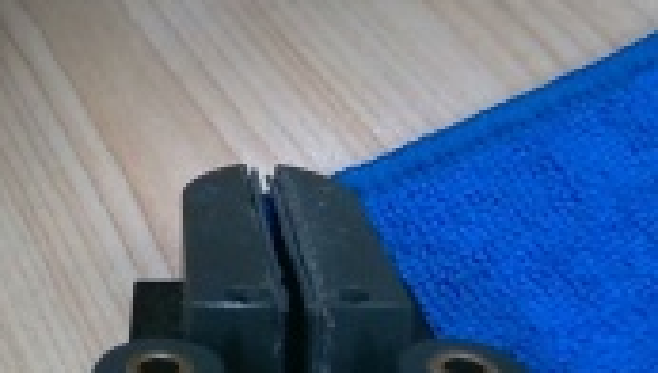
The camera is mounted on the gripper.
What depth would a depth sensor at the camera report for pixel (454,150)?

15 cm.

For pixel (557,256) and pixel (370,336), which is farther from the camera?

Pixel (557,256).

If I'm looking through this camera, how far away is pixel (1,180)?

14 cm.

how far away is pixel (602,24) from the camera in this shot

16 cm.

